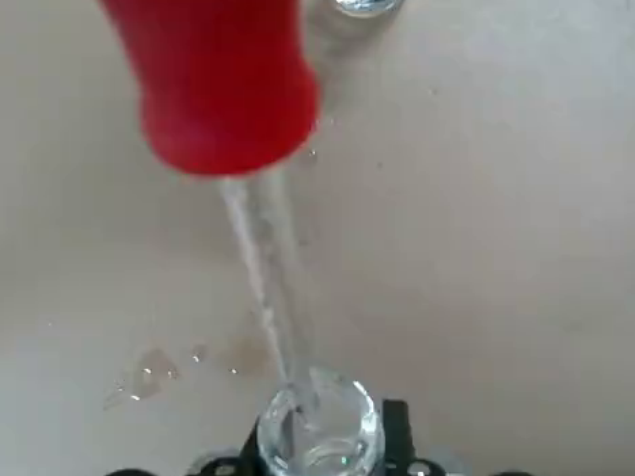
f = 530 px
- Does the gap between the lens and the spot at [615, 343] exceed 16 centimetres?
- Yes
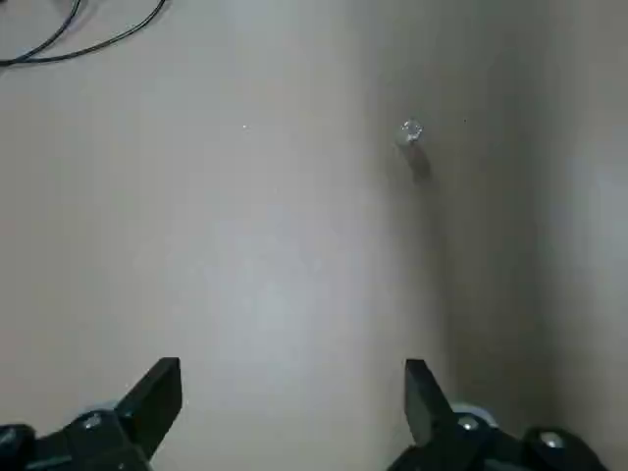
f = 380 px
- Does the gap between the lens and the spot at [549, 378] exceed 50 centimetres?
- Yes
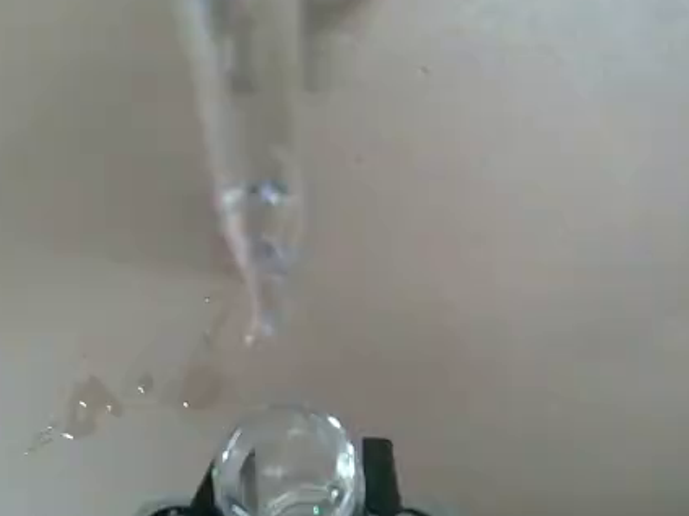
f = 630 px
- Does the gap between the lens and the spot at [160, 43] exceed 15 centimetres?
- Yes
